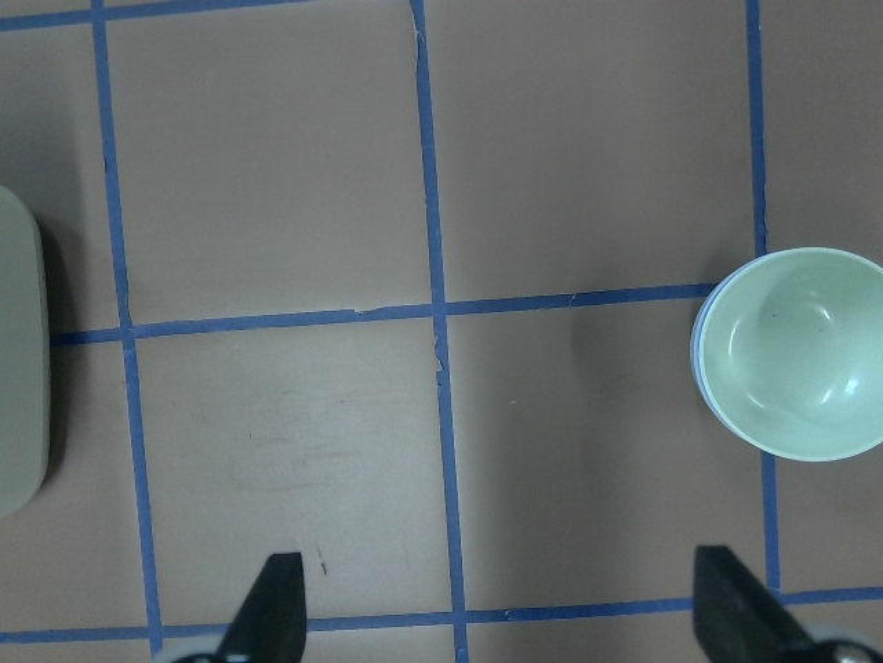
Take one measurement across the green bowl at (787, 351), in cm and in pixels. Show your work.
Physical size ≈ 13.4 cm
Edges: (787, 250), (787, 457)
Size in the image = 457 − 250 = 207 px
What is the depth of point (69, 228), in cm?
48.7
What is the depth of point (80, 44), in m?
0.479
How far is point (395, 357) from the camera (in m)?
0.485
